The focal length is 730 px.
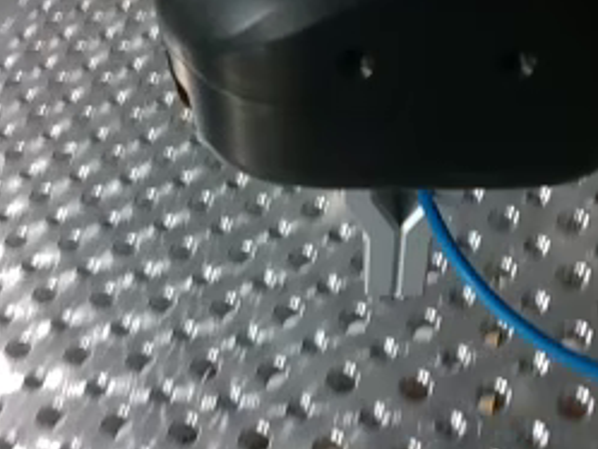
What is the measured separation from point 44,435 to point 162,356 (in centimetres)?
3.8

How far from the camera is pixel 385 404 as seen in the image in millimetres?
192

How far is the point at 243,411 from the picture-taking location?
19.9cm

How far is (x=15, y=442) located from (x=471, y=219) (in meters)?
0.147

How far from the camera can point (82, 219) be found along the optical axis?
256mm

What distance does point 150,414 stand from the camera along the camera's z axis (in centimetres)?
20.4

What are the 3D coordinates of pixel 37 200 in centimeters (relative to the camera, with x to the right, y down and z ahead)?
(-9.3, -0.8, 26.7)

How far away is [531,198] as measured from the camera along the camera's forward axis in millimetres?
226

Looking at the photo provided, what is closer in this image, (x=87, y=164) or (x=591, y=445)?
(x=591, y=445)

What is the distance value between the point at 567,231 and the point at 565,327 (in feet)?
0.108

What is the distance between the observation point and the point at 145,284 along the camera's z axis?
23.4 cm

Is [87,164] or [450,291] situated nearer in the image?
[450,291]

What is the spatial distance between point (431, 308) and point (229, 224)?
7.5cm

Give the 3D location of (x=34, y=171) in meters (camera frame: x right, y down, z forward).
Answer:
(-0.097, -0.019, 0.277)

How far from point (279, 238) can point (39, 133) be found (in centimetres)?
11.5

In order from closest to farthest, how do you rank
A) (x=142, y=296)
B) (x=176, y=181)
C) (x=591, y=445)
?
(x=591, y=445) < (x=142, y=296) < (x=176, y=181)

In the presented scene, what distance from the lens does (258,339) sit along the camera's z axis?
213 millimetres

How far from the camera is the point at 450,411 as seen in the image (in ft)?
0.614

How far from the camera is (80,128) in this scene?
0.939 feet

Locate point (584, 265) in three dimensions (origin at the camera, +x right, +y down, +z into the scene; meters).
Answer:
(0.082, 0.012, 0.206)

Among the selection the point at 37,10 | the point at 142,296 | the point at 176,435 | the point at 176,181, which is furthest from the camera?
the point at 37,10

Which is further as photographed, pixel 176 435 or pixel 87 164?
pixel 87 164

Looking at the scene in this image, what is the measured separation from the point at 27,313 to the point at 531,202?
162mm
